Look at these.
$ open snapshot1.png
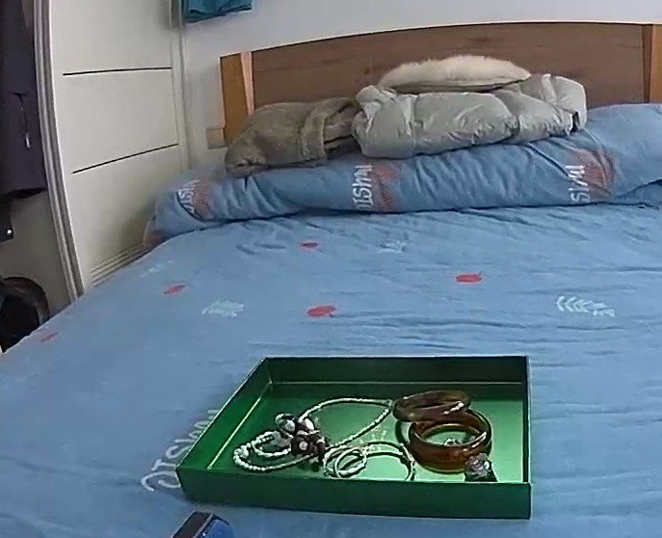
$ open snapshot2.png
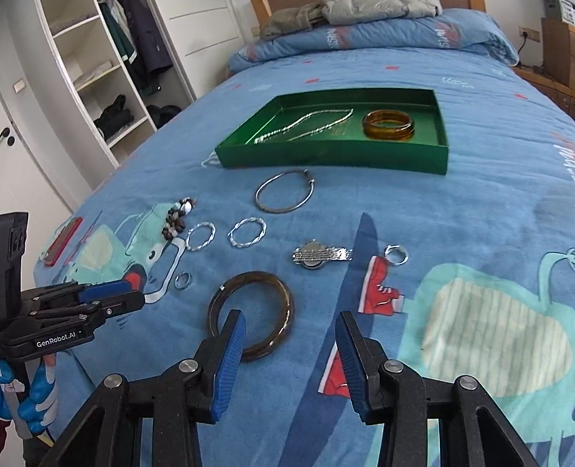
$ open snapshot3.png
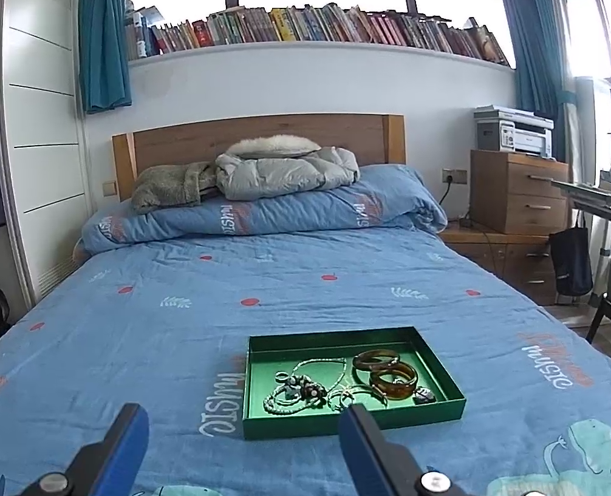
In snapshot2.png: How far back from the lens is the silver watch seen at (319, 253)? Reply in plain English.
Close to 8.2 in.
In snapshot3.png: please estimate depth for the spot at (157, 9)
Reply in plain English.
The camera is 69.1 in from the spot at (157, 9).
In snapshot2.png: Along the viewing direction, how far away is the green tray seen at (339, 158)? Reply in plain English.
It's about 11.2 in away.
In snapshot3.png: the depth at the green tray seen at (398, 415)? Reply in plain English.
17.0 in from the camera.
